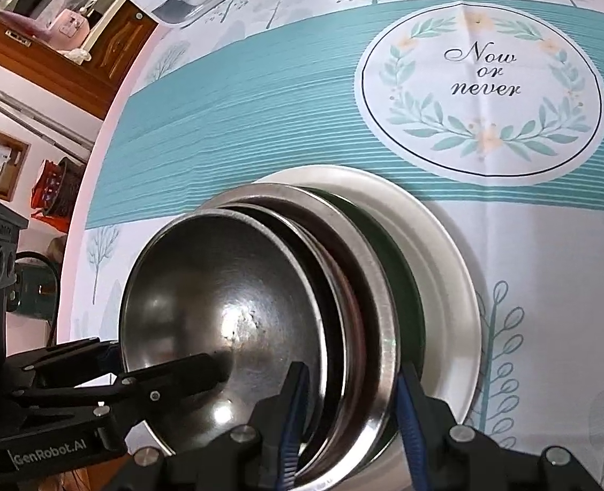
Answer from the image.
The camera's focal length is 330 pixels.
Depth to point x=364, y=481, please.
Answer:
Approximately 149 mm
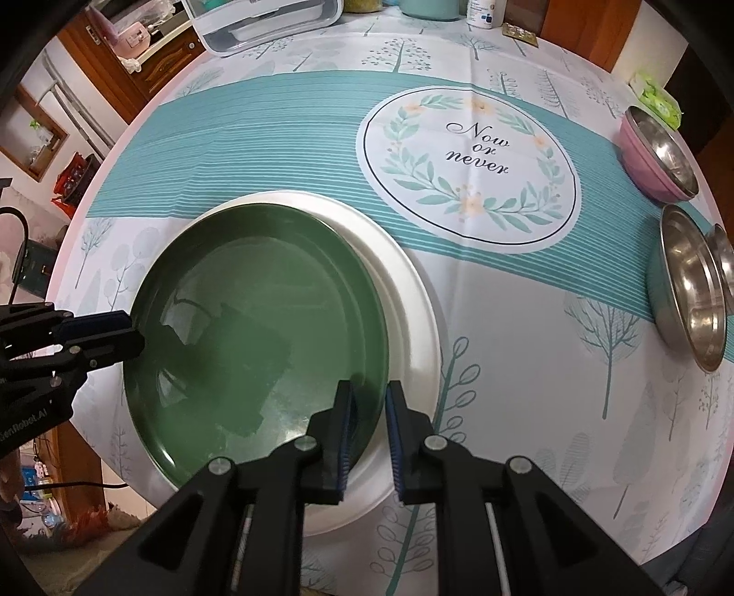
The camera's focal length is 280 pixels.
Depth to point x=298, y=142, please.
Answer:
Approximately 206 mm
